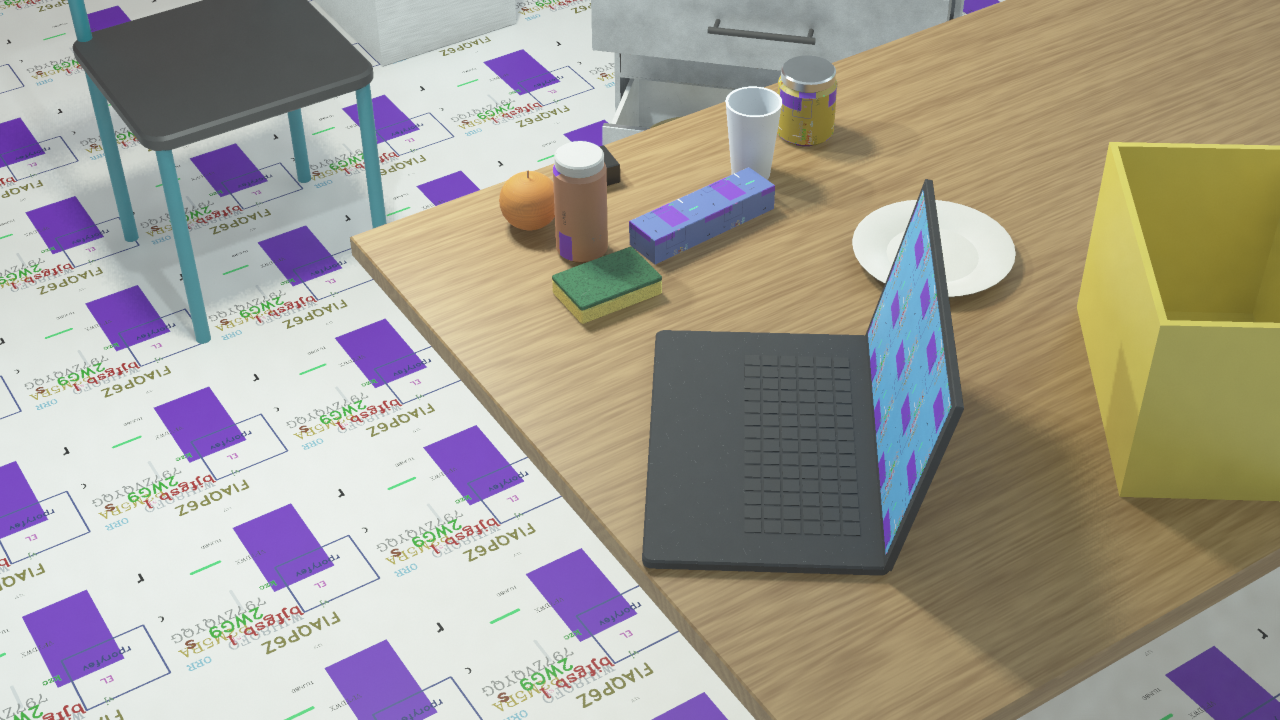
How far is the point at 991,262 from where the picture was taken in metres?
2.044

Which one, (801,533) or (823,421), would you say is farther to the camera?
(823,421)

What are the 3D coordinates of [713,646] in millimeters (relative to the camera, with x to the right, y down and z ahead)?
(67, 261, 1627)

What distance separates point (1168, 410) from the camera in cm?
169.4

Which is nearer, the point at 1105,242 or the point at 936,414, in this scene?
the point at 936,414

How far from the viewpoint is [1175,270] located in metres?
1.950

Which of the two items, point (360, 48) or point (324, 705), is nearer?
point (324, 705)

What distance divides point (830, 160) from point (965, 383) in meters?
0.435

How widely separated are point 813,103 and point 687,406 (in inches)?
20.65

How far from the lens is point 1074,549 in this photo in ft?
5.631

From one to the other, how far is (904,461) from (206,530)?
163.8 cm

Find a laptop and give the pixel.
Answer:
(805, 431)

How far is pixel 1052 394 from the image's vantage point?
1.887 meters

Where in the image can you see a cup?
[752, 128]

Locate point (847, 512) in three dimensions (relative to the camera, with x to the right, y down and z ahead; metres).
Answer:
(0.202, 0.148, 1.737)

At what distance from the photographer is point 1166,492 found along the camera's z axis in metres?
1.764

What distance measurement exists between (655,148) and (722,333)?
0.385 meters

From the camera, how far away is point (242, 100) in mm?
3144

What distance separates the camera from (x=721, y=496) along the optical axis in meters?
1.756
